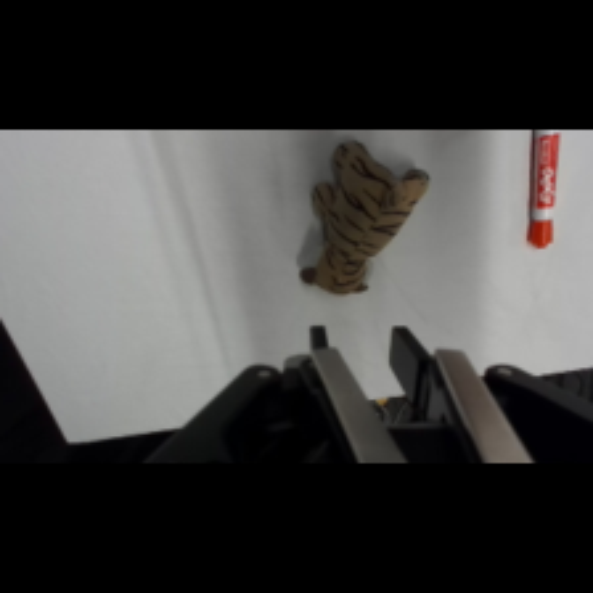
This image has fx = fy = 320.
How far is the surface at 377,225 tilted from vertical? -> 82 deg
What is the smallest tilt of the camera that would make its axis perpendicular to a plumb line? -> 71 deg
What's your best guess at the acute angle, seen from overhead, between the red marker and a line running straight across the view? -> 80 deg
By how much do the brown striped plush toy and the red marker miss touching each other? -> 10.8cm
